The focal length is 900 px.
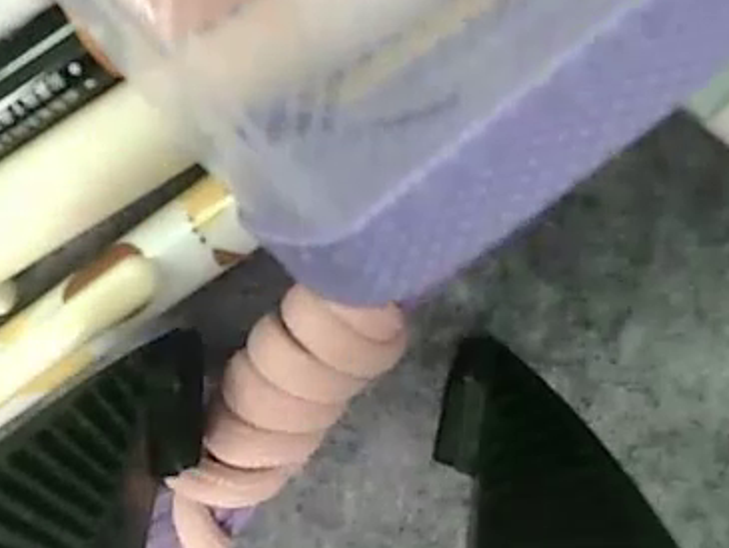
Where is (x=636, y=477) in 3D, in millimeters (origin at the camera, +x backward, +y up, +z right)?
(-131, -28, 37)

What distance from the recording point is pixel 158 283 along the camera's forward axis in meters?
0.10

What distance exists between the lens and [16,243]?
9.9 cm

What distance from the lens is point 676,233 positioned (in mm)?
114

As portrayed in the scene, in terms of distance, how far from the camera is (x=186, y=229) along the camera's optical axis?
10.0 centimetres

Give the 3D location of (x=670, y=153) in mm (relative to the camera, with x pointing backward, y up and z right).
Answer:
(-110, 14, 36)

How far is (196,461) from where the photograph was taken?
11.4 cm

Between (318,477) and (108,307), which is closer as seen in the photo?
(108,307)

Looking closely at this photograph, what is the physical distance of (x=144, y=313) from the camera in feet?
0.35

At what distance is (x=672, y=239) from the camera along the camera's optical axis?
11.5cm

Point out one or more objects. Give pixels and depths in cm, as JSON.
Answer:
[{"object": "pink coil", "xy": [266, 427], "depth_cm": 11.1}]

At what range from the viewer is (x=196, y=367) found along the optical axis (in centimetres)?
11.6

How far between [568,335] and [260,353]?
0.133ft

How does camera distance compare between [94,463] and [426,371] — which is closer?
[94,463]

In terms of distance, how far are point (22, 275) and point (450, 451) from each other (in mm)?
58

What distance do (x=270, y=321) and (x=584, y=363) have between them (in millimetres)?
43
